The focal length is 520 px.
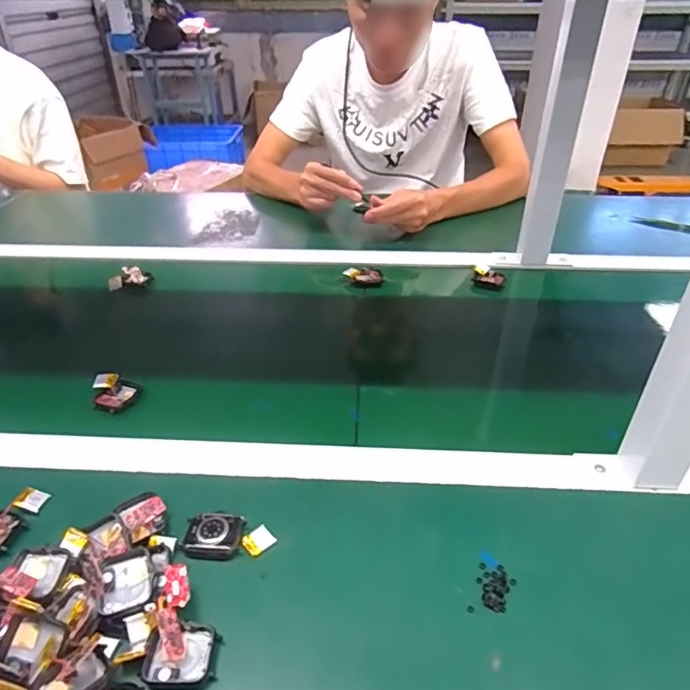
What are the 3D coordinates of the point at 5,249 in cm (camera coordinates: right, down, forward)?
(-55.0, -15.5, 85.0)

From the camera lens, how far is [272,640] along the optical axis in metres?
0.360

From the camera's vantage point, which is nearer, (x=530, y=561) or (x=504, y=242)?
(x=530, y=561)

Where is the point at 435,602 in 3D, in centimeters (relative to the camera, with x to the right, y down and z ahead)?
(6.4, 18.5, 37.5)

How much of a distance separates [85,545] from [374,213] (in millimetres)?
635

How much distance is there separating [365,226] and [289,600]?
896 millimetres

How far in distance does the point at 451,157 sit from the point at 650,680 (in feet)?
3.402

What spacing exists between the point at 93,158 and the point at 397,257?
2.091m

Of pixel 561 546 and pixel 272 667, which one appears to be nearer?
pixel 272 667

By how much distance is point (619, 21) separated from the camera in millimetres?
2129

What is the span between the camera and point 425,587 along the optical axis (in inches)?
15.12

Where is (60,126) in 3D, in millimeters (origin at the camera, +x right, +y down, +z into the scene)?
(-632, -486, 1165)

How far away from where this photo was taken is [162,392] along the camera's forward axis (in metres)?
0.564

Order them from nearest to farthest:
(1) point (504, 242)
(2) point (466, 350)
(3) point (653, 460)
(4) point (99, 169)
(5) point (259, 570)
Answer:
(5) point (259, 570) → (3) point (653, 460) → (1) point (504, 242) → (2) point (466, 350) → (4) point (99, 169)

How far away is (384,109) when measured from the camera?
1049 millimetres

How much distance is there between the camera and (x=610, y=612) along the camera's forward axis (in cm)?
37.6

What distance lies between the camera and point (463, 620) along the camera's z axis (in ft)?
1.202

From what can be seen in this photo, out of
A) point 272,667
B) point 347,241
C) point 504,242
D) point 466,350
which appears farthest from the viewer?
point 466,350

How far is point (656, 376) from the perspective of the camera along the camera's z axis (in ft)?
1.411

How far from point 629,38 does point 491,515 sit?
8.123 ft

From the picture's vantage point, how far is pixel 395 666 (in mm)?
342

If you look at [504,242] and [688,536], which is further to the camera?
[504,242]

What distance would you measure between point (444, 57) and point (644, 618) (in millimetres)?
962
